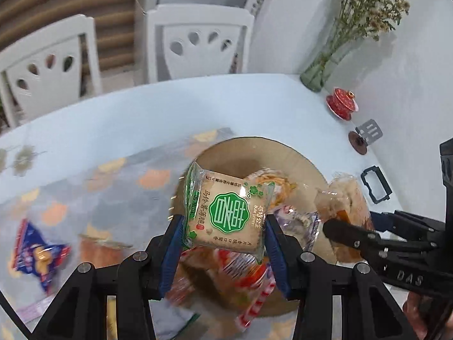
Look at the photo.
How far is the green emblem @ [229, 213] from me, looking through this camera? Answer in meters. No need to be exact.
0.11
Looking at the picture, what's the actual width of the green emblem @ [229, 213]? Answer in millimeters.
23
